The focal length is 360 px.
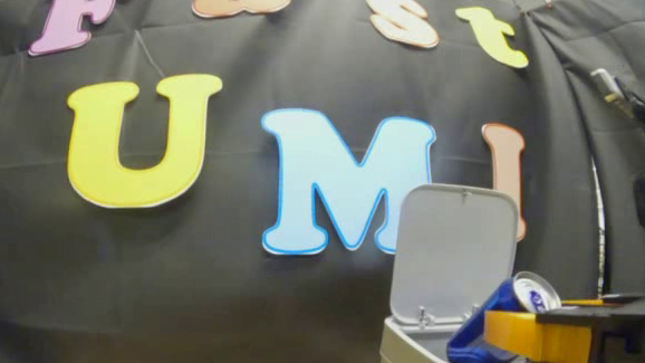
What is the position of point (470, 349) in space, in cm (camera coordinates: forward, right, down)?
(32.0, 17.0, 18.4)

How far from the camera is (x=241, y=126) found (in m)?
0.803

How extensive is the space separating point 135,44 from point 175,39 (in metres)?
0.109

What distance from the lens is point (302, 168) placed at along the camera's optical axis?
0.794 metres

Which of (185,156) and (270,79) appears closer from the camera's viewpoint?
(185,156)

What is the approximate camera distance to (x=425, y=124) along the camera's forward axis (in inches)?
36.50

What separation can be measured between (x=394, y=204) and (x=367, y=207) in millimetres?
69

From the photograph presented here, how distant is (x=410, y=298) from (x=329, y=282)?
0.888ft

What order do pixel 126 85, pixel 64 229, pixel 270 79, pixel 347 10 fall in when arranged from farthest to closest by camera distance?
pixel 347 10 > pixel 270 79 > pixel 126 85 > pixel 64 229

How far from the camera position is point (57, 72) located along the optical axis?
0.713 metres

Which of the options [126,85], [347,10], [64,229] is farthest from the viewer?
[347,10]

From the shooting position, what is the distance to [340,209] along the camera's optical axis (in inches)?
30.87

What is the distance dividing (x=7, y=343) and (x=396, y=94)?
1236mm

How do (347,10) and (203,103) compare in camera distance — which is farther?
(347,10)

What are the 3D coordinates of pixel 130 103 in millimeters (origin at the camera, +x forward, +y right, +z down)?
(750, -436, -235)

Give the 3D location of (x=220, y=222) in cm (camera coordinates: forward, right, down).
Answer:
(71.9, -21.3, 9.6)

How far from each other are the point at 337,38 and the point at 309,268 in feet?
2.355

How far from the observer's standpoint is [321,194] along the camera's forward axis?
2.573 feet

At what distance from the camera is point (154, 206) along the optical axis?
2.257 feet

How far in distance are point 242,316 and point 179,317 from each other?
0.453ft

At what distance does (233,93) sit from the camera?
83.1cm

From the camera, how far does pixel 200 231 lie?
0.703m
